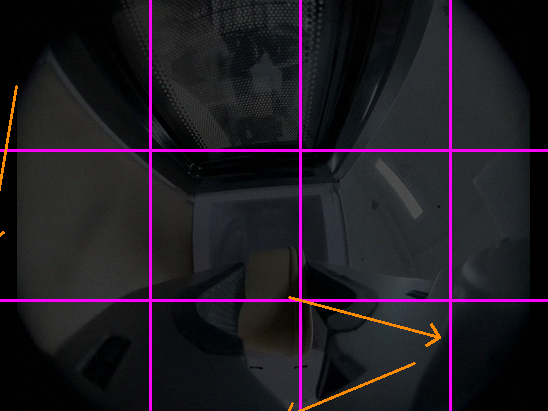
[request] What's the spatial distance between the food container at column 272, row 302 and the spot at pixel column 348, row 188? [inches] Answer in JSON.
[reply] {"result_in": 170.1}
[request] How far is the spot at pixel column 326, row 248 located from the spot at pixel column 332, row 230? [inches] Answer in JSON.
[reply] {"result_in": 1.1}
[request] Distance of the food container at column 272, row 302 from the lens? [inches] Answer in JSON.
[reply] {"result_in": 3.2}
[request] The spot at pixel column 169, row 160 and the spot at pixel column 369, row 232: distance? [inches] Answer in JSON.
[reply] {"result_in": 152.9}
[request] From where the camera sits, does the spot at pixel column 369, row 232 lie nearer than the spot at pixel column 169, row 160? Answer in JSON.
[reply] {"result": false}
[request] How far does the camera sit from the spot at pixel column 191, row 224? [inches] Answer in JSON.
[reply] {"result_in": 7.4}
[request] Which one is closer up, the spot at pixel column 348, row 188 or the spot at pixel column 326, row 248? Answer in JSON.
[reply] {"result": "spot at pixel column 326, row 248"}
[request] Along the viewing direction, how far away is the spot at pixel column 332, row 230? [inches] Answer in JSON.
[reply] {"result_in": 6.7}
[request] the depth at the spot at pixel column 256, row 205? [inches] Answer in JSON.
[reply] {"result_in": 7.5}
